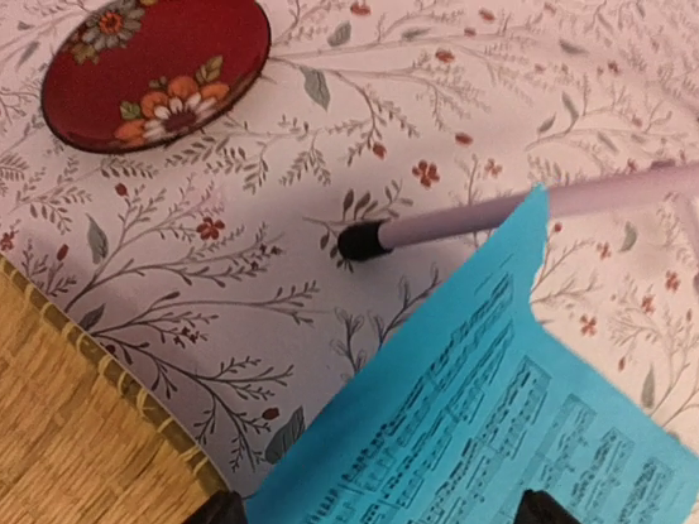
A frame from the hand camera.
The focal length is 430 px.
If I flick the red dish at [151, 68] sideways toward whichever left-or-right border of the image is farthest, does it go right or left?
Options: right | left

right

As a diptych made by cutting this image in two, which panel omits the red dish at [151, 68], right or left?
Options: left | right

right

